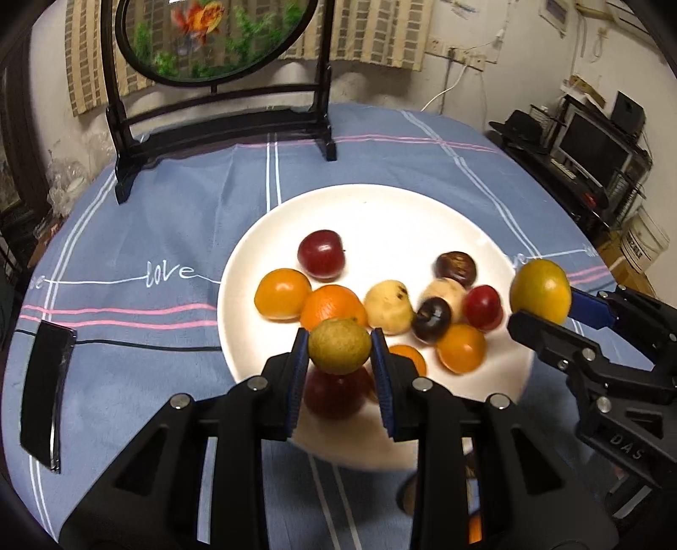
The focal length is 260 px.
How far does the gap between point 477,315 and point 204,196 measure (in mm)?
312

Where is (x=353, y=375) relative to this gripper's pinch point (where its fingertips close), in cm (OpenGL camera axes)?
(0.8, -2.5, -0.5)

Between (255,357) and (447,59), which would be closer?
(255,357)

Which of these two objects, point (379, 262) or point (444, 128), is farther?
point (444, 128)

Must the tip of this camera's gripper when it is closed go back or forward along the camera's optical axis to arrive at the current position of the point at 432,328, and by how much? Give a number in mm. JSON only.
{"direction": "forward", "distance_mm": 31}

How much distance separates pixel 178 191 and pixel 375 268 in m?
0.273

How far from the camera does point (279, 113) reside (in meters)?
0.359

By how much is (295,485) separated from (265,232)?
198 mm

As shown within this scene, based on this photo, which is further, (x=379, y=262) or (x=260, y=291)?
(x=379, y=262)

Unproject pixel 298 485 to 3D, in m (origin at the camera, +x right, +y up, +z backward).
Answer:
(-0.025, -0.137, -0.120)

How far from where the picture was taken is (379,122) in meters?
0.468

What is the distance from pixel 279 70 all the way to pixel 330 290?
99.4cm

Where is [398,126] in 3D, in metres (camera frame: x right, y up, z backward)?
(0.123, 0.287, -0.460)

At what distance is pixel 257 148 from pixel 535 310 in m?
0.420

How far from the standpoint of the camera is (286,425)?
66 millimetres

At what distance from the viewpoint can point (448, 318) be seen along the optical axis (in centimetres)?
16.3

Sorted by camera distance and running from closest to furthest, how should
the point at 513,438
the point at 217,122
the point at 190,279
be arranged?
the point at 513,438
the point at 190,279
the point at 217,122

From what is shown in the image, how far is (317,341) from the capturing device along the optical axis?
10.8 cm

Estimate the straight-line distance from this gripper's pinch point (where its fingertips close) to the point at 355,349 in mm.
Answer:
26

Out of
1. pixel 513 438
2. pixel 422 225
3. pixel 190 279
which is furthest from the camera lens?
pixel 422 225

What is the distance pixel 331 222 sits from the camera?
25.4cm

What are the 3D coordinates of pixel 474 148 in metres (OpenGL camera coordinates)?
(0.277, 0.244, -0.438)

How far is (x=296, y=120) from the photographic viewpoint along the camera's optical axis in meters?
0.375

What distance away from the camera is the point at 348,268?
0.229 m

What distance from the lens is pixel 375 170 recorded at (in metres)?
0.355

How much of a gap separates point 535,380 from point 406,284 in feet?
0.519

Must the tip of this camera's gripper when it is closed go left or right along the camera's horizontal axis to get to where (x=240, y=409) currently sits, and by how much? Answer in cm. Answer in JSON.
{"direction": "left", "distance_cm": 2.9}
